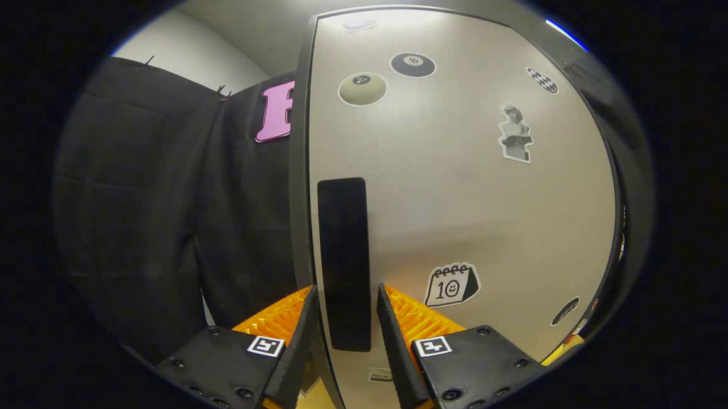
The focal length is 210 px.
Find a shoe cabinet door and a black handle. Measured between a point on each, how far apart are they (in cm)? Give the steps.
Shoe cabinet door: pixel (448, 192), depth ≈ 14.7 cm
Black handle: pixel (342, 264), depth ≈ 15.6 cm
Offset in the image plane ≈ 10.4 cm
Depth offset = 15.6 - 14.7 = 0.9 cm
Straight-line distance = √(offset in the image plane² + depth offset²) = √(10.4² + 0.9²) = 10.4 cm
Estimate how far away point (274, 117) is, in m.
0.70
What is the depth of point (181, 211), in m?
0.63
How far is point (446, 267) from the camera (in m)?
0.14
